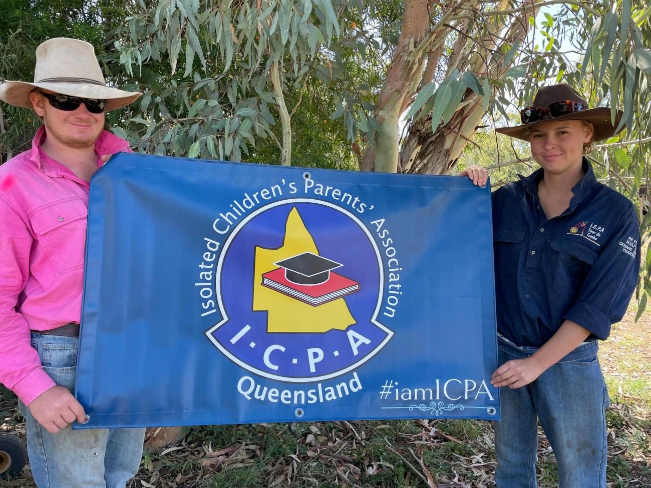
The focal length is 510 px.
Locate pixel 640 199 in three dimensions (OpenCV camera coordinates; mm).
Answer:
(1732, -243, 2820)

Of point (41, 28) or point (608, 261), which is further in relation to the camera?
point (41, 28)

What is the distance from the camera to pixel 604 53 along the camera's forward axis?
1630 mm

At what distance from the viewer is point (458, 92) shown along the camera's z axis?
68.3 inches

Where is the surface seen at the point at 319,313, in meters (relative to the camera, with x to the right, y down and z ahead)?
(-0.02, 0.25, 1.87)

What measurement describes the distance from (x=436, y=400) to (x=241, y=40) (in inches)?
72.5

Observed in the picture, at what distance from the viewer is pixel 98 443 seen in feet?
5.48

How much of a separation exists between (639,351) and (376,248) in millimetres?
4389

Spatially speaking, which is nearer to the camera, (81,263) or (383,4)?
(81,263)

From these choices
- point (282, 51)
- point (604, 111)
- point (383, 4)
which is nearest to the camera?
point (604, 111)

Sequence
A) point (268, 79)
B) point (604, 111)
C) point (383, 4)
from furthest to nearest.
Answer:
point (383, 4) → point (268, 79) → point (604, 111)

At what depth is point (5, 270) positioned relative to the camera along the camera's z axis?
1475mm

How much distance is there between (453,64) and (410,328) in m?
1.87

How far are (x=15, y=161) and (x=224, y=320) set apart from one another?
2.67ft

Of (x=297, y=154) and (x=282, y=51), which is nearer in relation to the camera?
(x=282, y=51)

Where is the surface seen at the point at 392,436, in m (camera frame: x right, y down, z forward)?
(0.42, 1.21, 3.22)

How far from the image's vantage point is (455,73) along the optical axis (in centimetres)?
175

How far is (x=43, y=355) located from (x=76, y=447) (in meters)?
0.31

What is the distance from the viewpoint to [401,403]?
1896mm

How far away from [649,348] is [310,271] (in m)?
4.76

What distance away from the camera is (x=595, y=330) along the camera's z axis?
168cm

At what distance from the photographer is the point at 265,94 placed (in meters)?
2.60

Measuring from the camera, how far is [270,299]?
1.84 meters
